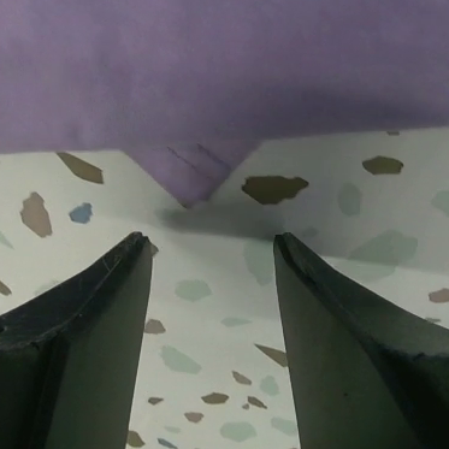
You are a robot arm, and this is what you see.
Question: How far are you from the purple cloth @ 4,22? Measure from the fingertips. Give it in cm. A rough figure will do. Digits only.
Answer: 8

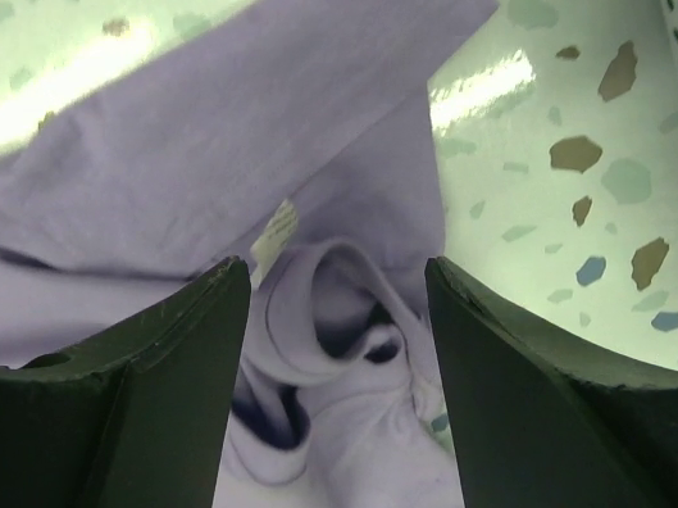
Question: How far are you from the purple cloth @ 158,177? Measure from the fingertips. Give it in cm. A rough figure will do. Digits only.
Answer: 9

